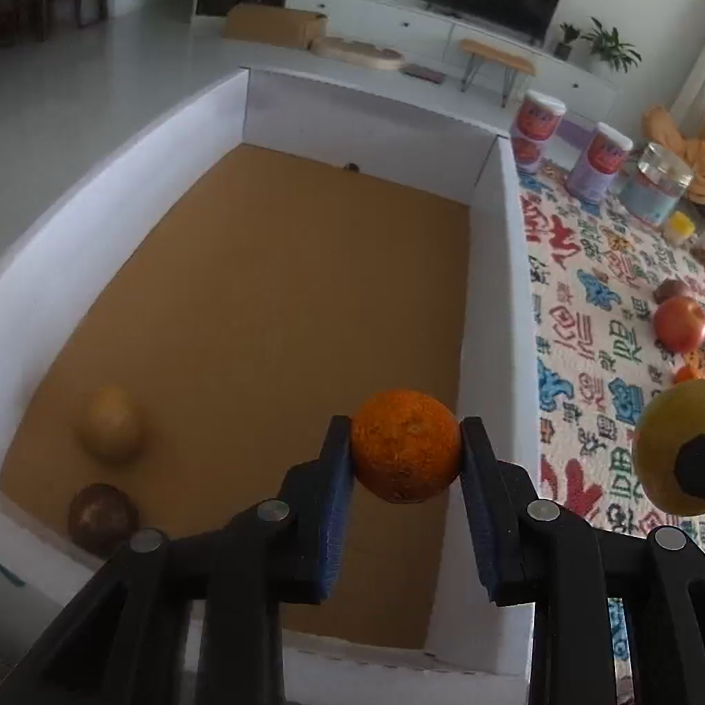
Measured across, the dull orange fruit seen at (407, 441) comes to 27 millimetres.
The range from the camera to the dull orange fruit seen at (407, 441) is 100 millimetres.
